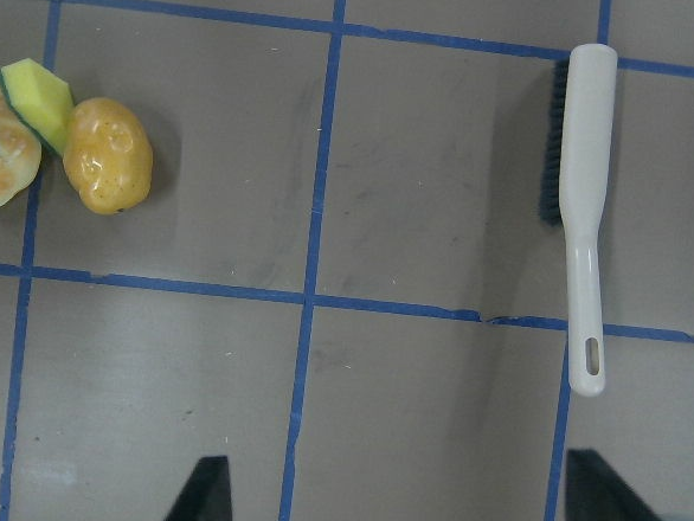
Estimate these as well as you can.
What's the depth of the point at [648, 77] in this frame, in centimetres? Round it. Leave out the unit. 49
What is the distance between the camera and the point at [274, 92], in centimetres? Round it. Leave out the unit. 48
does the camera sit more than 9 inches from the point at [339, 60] Yep
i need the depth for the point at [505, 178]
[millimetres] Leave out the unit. 485
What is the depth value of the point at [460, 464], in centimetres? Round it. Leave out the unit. 49
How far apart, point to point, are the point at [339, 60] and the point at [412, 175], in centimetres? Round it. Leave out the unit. 12
